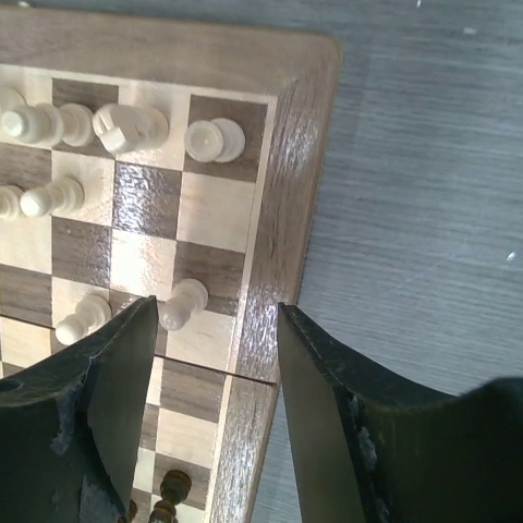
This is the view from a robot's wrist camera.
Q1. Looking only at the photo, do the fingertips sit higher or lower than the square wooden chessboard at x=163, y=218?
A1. In the photo, the fingertips appear lower than the square wooden chessboard at x=163, y=218.

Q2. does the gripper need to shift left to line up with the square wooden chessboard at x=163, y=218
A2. yes

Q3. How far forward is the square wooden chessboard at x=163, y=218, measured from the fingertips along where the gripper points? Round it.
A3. Around 0.05 m forward.

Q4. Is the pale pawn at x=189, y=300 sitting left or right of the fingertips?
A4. It's left for the pale pawn at x=189, y=300.

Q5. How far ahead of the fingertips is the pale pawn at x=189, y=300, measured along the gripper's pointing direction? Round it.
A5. Around 0.02 m forward.

